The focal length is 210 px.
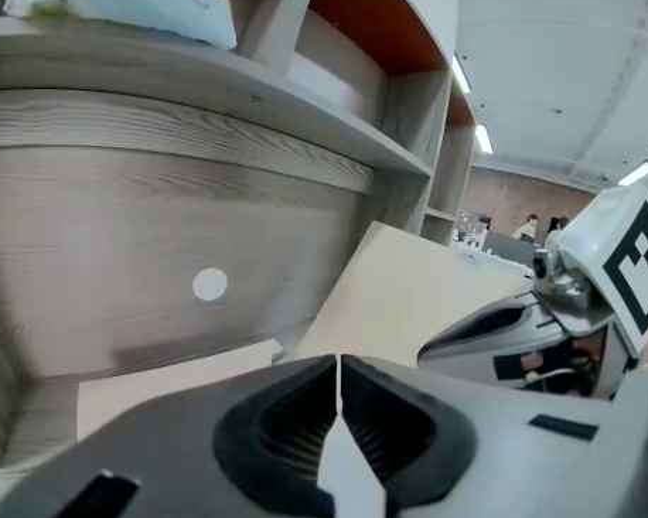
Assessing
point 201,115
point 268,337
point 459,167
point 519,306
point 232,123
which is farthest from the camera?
point 459,167

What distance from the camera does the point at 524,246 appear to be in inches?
65.80

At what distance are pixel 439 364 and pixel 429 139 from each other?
36.7 cm

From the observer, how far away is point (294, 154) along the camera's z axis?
0.28 m

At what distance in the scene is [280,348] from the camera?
0.28 metres

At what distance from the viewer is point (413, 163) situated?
0.28 metres

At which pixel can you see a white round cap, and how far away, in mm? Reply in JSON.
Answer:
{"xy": [208, 285], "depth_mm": 282}

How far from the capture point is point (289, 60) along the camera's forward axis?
0.23 meters

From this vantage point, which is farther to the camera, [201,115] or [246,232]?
[246,232]

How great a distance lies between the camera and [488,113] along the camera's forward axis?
242.1 centimetres

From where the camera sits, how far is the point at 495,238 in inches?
74.32

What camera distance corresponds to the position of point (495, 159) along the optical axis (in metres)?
3.68

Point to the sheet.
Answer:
(348, 486)

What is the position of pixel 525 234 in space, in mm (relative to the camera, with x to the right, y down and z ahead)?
(2907, -342, 2338)

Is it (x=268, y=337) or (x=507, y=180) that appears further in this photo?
(x=507, y=180)

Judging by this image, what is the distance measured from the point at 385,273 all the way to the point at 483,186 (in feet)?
17.63

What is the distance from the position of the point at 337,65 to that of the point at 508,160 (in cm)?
556.1

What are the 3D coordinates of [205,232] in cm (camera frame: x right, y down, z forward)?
(-15.1, -3.3, 25.5)

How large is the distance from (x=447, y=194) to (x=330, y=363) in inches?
23.52
